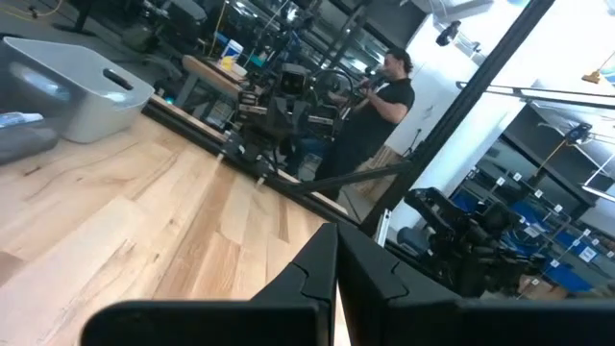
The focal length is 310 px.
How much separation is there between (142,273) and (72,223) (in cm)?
8.8

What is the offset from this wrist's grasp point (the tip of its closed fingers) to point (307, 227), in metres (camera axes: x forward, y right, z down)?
(0.567, -0.016, 0.092)

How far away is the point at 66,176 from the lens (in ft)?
1.204

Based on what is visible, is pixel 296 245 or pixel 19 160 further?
pixel 296 245

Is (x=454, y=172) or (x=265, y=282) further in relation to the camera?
(x=454, y=172)

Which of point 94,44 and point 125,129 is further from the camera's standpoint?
point 94,44

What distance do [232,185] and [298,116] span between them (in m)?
0.208

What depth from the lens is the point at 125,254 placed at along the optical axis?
0.321 m

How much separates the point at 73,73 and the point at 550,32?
374.9 centimetres

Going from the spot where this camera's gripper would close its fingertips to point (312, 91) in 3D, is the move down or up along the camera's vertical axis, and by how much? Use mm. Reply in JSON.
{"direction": "up", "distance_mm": 178}

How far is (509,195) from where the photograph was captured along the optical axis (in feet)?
14.440

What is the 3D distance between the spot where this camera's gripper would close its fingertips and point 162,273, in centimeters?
28.8

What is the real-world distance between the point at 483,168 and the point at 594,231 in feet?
5.645

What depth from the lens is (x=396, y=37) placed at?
4.425 meters

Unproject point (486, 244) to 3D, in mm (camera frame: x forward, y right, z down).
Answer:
(746, 428, 165)

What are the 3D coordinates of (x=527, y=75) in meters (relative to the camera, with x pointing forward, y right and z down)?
(3.258, 2.301, -1.066)

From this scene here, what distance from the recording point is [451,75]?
14.266 feet

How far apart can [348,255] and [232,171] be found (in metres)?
0.638

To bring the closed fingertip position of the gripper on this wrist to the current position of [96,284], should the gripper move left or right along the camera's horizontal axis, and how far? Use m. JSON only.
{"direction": "left", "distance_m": 0.199}

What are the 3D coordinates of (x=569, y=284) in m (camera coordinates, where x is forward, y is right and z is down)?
(4.286, 3.618, 1.516)

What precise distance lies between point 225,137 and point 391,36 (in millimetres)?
4297

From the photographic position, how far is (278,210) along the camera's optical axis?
2.150 feet

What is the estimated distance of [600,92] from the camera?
8.744 ft

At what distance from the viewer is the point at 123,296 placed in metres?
0.279

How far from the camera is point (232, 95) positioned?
1.923 metres

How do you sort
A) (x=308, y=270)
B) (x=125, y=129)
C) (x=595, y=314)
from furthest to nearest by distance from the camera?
1. (x=125, y=129)
2. (x=308, y=270)
3. (x=595, y=314)

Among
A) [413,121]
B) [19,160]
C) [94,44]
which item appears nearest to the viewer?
[19,160]
